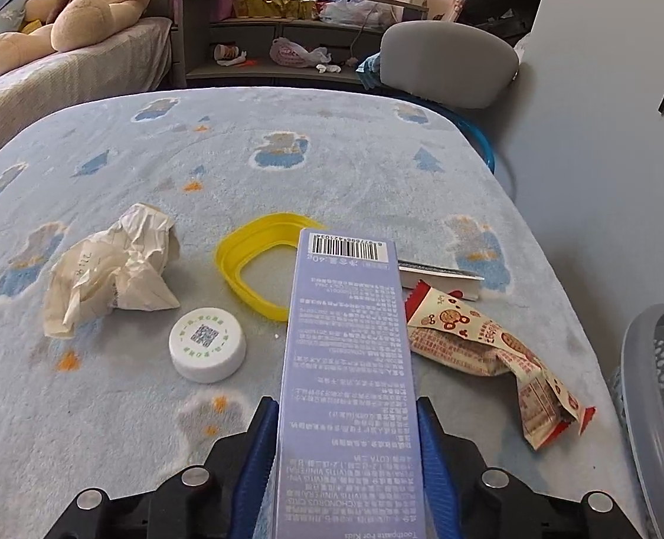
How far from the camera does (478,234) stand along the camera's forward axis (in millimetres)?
277

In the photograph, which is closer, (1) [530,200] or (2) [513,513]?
(2) [513,513]

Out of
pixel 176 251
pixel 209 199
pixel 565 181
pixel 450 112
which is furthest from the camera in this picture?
pixel 450 112

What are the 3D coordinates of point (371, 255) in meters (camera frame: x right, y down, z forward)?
(0.016, -0.006, 0.146)

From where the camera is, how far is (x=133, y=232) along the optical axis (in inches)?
7.20

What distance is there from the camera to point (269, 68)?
1127mm

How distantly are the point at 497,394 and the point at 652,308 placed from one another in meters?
0.18

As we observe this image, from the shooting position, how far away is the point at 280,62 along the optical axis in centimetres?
115.2

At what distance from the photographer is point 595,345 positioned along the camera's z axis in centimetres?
51.7

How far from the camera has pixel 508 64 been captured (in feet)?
2.41

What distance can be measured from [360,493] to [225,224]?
0.680ft

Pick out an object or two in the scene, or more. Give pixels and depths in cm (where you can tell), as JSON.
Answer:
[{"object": "red-and-cream snack wrapper", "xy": [496, 360], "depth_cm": 16.0}, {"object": "long lavender toothpaste box", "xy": [348, 395], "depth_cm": 10.5}, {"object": "white cap", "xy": [206, 345], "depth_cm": 16.4}, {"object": "blanket-covered table", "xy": [165, 159], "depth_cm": 31.3}, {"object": "flat pack", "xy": [442, 277], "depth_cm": 21.8}, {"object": "yellow plastic ring", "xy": [254, 271]}]

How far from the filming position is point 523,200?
0.79 meters

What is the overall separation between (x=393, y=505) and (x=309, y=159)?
0.30m

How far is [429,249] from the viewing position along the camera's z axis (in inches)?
10.02

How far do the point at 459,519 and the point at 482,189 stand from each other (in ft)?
1.09

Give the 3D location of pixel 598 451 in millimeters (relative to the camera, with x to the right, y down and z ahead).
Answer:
(157, 99, 149)

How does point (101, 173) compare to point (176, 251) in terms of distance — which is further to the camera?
point (101, 173)
